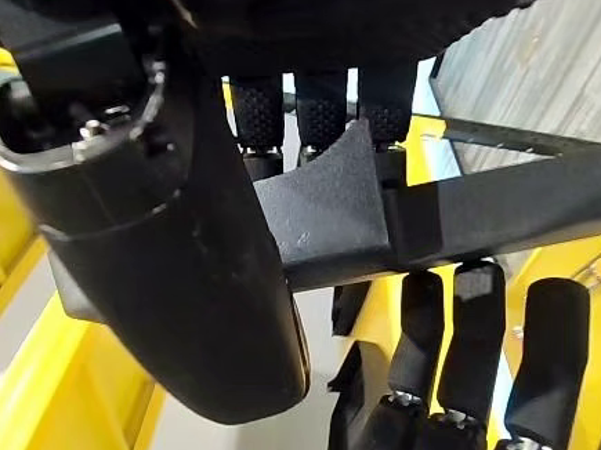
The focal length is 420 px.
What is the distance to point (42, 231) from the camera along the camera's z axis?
5.9cm

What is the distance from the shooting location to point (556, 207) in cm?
12.3

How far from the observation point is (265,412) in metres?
0.092

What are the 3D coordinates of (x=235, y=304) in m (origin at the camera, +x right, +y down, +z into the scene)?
(-0.011, 0.014, 0.071)

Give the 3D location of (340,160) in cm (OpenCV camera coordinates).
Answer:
(1.2, -1.9, 12.6)

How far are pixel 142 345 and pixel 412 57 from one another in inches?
2.55

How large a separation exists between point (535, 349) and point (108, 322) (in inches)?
4.74

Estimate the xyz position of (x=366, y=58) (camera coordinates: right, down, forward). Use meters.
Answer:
(0.010, -0.026, 0.066)

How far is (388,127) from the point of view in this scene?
134 millimetres

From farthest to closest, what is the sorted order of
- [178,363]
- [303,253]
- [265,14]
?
[303,253], [178,363], [265,14]

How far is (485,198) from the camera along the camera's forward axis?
130 millimetres

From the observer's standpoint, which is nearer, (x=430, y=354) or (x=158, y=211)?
(x=158, y=211)

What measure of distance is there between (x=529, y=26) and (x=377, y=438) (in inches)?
64.38

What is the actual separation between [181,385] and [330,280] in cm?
5.5

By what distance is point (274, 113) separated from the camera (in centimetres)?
13.2

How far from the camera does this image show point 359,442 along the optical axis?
0.121 metres

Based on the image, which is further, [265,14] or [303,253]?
[303,253]

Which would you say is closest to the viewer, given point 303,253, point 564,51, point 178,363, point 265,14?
point 265,14

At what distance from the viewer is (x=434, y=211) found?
0.425 feet

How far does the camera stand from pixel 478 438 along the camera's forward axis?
0.390ft

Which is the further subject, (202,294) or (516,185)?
(516,185)

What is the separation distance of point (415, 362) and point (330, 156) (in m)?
0.069

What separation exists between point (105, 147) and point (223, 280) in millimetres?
28
